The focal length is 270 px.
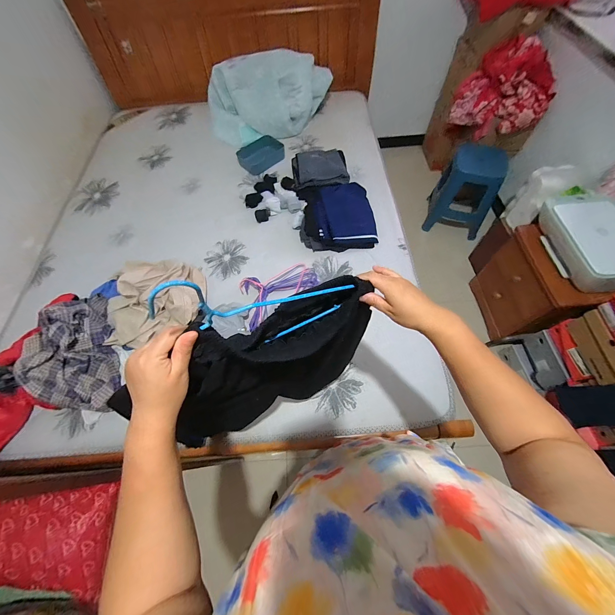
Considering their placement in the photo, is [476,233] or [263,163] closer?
[263,163]

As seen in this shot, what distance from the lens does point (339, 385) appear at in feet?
3.125

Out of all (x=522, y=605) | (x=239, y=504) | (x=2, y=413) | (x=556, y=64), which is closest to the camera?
(x=522, y=605)

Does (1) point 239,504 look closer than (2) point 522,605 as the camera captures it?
No

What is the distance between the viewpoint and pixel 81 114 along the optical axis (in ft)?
5.067

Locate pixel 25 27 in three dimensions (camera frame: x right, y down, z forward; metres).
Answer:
(-1.339, -1.331, 1.267)

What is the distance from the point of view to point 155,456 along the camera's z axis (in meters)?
0.306

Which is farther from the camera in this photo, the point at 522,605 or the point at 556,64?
the point at 556,64

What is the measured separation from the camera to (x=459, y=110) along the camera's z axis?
1621 mm

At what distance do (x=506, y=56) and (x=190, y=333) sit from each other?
2069 millimetres

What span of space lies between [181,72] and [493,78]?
182.8 cm

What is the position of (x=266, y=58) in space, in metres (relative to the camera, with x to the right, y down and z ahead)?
(-0.217, -1.321, 1.415)

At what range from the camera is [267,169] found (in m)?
1.490

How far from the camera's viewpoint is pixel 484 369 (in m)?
0.368

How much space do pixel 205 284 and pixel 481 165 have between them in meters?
1.675

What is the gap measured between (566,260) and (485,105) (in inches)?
41.43

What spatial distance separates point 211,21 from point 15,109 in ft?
3.643

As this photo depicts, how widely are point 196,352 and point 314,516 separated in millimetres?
224

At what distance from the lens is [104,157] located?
1560mm

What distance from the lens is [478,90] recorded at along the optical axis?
1480 mm

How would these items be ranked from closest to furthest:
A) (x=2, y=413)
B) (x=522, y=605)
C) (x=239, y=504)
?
(x=522, y=605), (x=2, y=413), (x=239, y=504)

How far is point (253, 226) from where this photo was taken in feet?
4.321

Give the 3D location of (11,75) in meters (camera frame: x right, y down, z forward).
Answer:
(-1.392, -1.089, 1.253)
